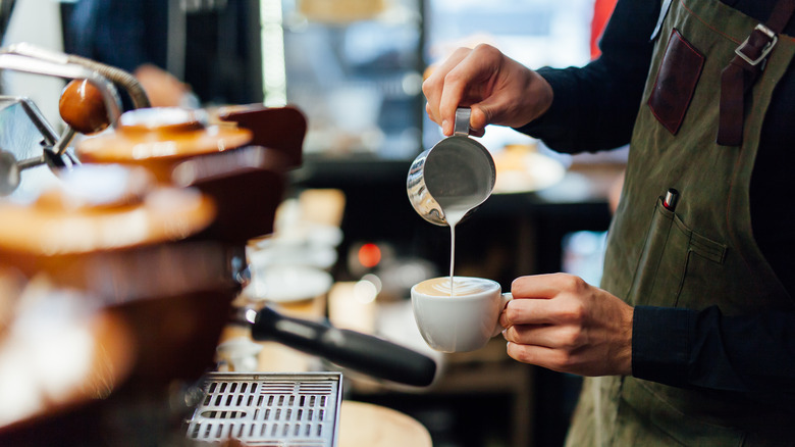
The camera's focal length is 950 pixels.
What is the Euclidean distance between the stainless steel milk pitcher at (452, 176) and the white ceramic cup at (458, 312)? Around 158 mm
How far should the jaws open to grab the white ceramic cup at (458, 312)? Around 84 mm
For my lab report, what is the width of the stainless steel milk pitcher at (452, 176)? Around 82 mm
